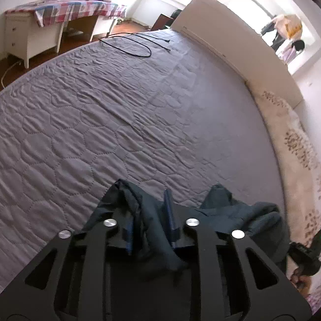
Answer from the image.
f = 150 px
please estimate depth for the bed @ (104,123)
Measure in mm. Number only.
219
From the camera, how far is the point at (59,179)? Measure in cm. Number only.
15.2
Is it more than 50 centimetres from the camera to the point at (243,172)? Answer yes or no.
No
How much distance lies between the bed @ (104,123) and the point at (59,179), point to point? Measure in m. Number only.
0.110
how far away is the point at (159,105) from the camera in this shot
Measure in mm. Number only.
309
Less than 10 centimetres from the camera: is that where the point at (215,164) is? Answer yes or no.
No
